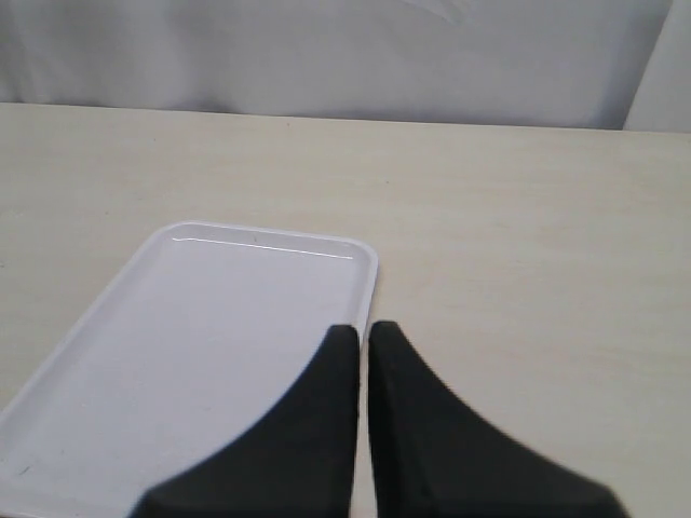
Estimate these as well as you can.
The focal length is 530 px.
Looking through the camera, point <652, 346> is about 36.9 centimeters away.
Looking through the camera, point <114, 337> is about 36.6 centimeters away.
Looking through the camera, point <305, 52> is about 63.2 centimeters away.
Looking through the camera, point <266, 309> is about 39.1 centimeters away.
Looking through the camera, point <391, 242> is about 46.1 centimeters away.
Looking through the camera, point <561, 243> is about 46.2 centimeters away.
